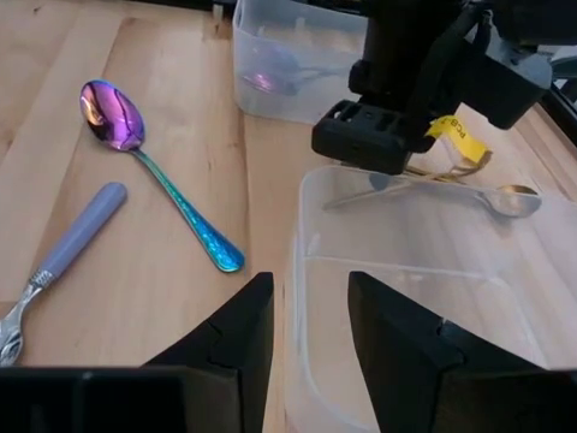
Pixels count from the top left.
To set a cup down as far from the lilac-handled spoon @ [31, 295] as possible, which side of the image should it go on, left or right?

right

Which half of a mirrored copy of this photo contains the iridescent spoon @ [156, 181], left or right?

right

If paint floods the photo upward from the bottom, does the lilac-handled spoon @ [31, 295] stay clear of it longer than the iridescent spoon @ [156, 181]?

no

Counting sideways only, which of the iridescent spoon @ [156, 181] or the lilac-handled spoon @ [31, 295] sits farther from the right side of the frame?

the lilac-handled spoon

